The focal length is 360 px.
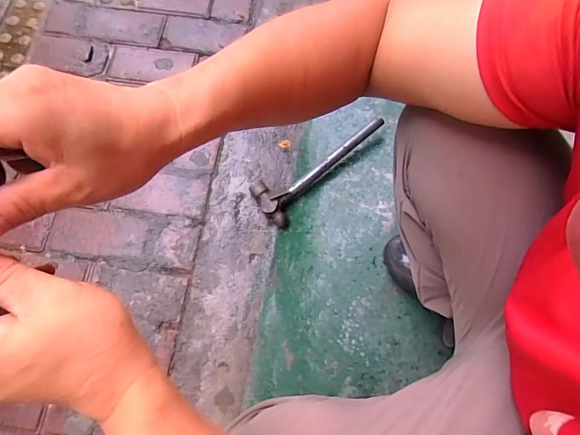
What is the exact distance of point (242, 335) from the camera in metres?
0.764

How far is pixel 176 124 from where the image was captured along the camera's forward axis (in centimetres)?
22.8

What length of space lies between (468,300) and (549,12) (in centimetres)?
29.3

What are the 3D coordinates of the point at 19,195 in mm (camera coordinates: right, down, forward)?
(-147, -12, 192)

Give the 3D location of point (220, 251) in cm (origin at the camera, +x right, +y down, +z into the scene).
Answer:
(-15.7, 7.7, 81.7)

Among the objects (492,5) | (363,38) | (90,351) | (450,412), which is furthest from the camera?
(450,412)

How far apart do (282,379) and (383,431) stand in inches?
16.05

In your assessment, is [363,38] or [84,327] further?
[363,38]

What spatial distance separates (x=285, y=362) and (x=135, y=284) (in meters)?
0.368

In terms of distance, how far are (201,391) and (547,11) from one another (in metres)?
0.771

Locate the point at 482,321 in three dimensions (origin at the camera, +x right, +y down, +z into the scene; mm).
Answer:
(217, 118, 414)

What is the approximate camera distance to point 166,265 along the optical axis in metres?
0.803

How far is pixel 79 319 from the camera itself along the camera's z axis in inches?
7.45

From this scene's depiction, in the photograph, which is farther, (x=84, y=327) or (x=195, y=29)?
(x=195, y=29)

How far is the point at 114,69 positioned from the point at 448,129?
93.6 centimetres

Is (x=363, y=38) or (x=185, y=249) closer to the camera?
(x=363, y=38)

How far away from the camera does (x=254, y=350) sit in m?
0.753

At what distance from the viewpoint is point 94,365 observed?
18.8 cm

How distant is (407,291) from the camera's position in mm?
718

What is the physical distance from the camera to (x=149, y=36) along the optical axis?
0.987m

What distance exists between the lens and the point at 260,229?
83.4 centimetres

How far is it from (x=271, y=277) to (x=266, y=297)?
0.143 feet

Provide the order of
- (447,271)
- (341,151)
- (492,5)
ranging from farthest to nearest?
(341,151), (447,271), (492,5)
